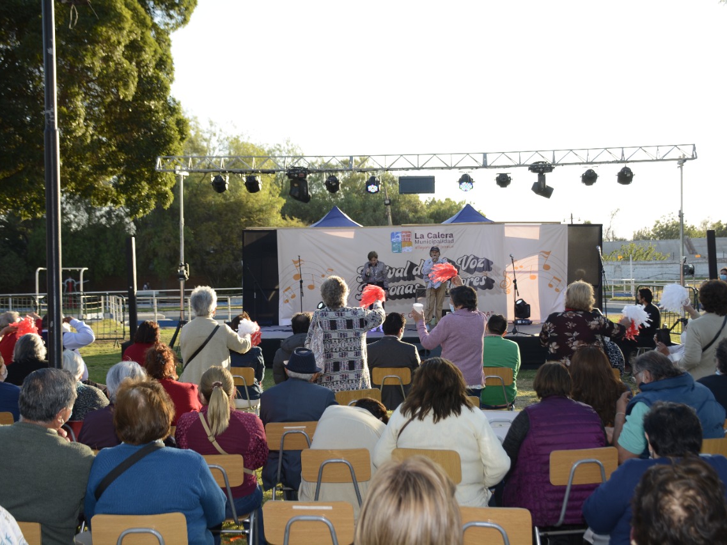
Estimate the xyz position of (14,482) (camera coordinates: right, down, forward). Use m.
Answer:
(-1.38, 0.83, 2.60)

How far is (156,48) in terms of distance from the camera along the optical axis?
14935mm

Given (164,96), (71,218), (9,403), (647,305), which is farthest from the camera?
(71,218)

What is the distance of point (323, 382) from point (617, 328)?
2.35 metres

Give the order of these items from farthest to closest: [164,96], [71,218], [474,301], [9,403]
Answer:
[71,218], [164,96], [474,301], [9,403]

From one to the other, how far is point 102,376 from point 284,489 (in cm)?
704

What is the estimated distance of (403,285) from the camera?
13.5m

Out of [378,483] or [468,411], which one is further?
[468,411]

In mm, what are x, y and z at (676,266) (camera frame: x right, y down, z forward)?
(14676, -269, 31363)

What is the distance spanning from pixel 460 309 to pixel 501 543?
3052mm

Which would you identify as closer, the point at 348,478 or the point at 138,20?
the point at 348,478

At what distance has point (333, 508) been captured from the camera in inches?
98.1

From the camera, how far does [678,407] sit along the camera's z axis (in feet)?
7.92

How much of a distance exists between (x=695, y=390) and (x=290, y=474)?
2248 millimetres

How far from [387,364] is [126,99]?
36.6ft

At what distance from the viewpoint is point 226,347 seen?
5.42 metres

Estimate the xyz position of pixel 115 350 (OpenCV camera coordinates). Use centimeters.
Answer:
(-506, 159, 1348)

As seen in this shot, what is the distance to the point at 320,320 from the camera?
16.1ft

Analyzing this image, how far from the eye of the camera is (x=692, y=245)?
45362mm

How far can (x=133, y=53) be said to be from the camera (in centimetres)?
1428

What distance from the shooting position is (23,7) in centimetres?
1260

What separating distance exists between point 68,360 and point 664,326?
1128cm

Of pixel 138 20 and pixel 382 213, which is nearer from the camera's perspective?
pixel 138 20
